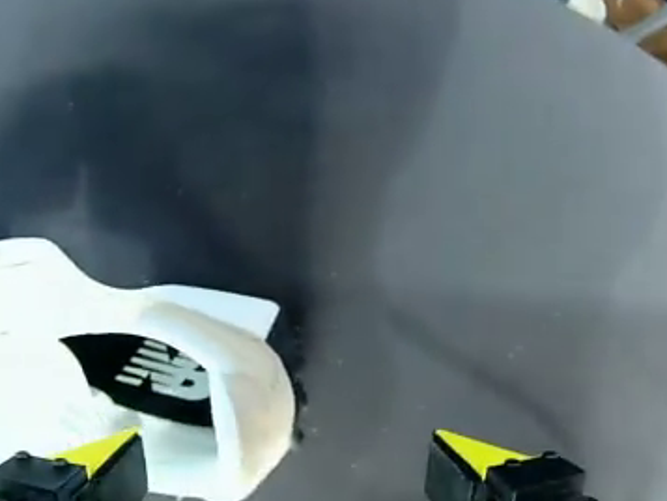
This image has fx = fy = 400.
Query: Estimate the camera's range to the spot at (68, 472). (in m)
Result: about 0.062 metres
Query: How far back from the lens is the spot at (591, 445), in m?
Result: about 0.271 metres
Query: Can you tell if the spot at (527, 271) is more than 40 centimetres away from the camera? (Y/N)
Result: N
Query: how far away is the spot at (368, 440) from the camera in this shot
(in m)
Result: about 0.238 metres
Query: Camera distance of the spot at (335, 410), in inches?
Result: about 9.3 inches
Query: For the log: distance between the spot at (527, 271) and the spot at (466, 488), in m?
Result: about 0.214 metres
